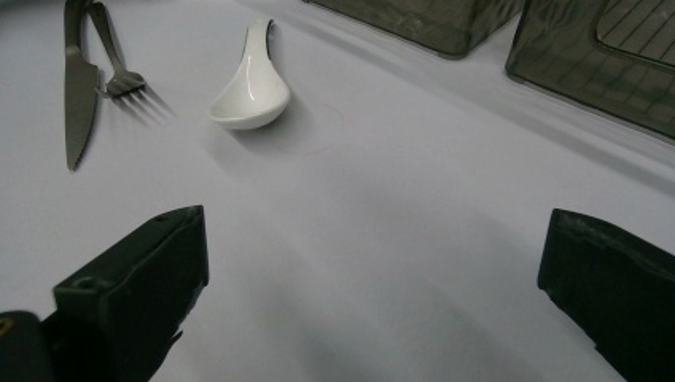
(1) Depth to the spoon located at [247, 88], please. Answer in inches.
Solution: 7.7 in
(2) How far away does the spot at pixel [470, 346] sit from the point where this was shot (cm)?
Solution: 11.2 cm
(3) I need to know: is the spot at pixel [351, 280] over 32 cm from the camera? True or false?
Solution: False
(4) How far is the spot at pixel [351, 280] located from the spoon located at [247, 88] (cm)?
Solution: 12.6 cm
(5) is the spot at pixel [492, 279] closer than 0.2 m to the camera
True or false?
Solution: True
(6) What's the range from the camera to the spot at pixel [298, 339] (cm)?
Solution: 11.9 cm
